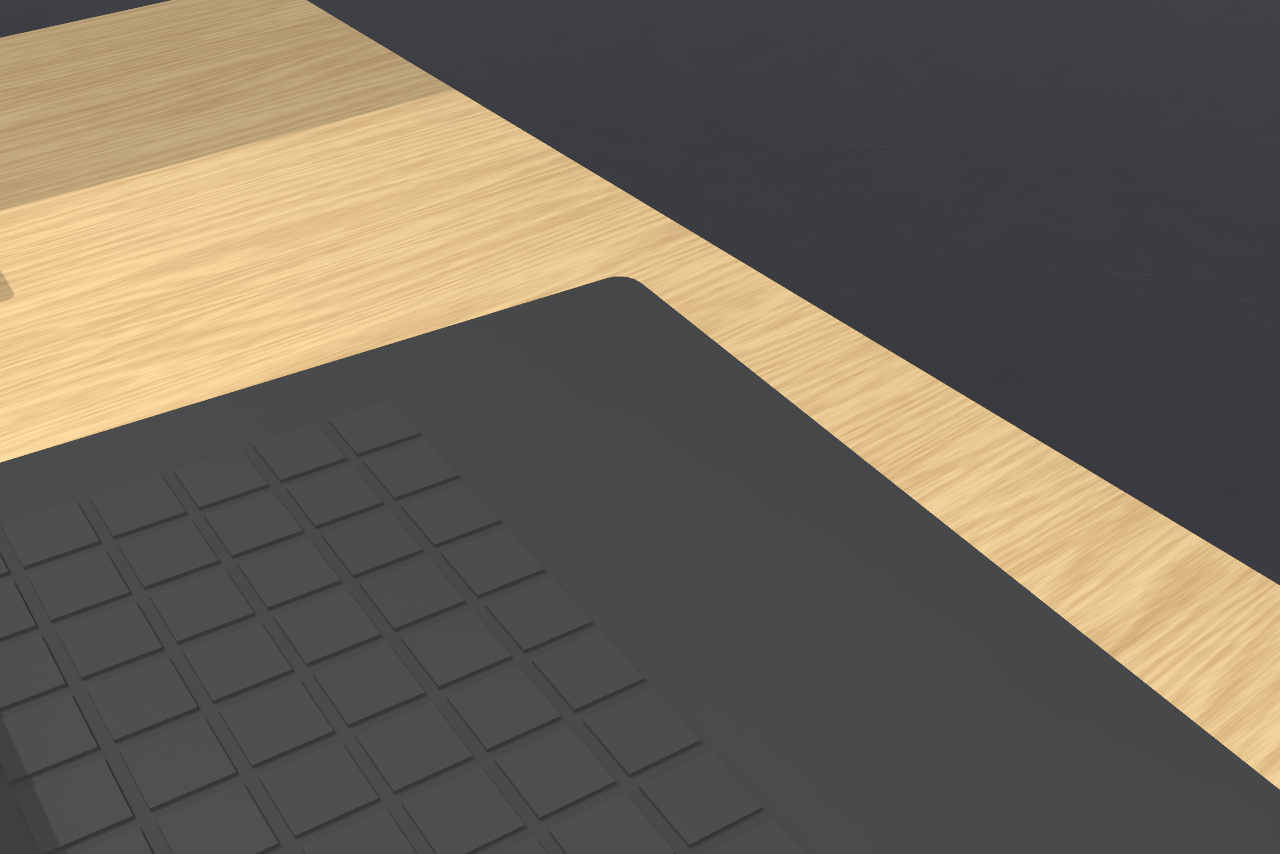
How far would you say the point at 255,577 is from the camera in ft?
1.07

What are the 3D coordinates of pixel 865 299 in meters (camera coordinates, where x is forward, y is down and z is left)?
(1.659, -0.134, -0.238)

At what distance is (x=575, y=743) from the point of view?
0.29 metres

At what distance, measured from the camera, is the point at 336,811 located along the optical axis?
0.910 feet

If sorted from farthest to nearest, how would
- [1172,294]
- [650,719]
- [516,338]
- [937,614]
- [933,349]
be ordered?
[1172,294] > [933,349] > [516,338] > [937,614] > [650,719]

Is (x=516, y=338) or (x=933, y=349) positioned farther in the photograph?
(x=933, y=349)

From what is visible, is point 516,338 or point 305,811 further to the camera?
point 516,338

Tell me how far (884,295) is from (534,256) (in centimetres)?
123.5

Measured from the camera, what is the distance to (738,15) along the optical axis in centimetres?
230.6

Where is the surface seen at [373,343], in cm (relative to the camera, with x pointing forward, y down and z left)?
(42.9, -2.3, 7.3)

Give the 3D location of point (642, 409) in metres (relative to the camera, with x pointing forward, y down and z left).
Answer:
(0.383, -0.004, -0.001)

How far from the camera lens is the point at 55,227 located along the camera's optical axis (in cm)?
47.5

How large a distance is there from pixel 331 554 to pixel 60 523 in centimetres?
6.0

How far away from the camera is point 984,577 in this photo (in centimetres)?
33.6

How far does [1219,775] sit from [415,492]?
6.95 inches

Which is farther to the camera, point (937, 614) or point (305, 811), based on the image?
point (937, 614)

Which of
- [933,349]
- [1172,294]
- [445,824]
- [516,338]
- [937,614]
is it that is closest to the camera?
[445,824]

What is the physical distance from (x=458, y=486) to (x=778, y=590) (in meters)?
0.08

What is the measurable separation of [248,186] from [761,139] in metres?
1.52

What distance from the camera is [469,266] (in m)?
0.46

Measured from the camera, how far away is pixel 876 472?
36.5 cm

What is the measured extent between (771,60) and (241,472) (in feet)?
6.27

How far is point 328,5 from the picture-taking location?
2283 mm
